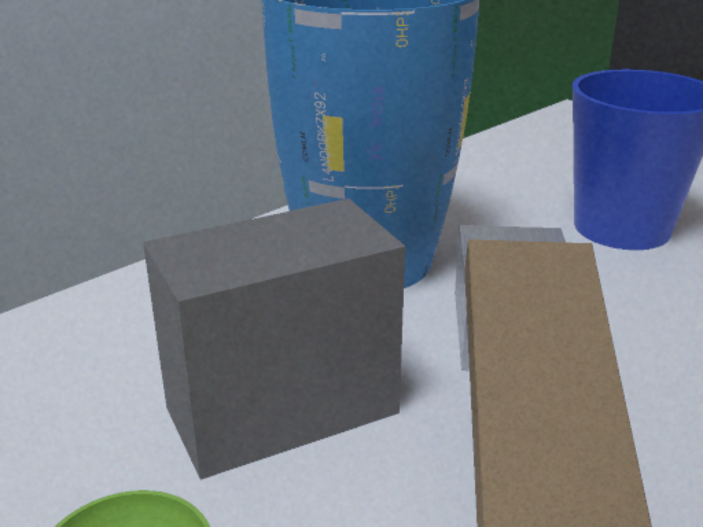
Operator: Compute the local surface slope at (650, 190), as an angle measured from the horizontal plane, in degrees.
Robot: 82
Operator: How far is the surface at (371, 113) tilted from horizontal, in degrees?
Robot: 87
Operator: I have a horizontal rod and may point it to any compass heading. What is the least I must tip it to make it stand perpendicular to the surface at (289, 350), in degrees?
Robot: 0
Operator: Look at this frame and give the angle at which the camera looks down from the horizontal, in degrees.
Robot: 29
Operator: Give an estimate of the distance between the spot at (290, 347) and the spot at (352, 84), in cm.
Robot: 12.0
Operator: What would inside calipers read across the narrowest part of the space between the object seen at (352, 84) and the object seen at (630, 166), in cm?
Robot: 6.8
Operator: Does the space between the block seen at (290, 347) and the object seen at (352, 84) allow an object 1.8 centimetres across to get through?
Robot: yes
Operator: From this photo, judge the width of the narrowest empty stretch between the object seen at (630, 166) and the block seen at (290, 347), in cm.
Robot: 16.3
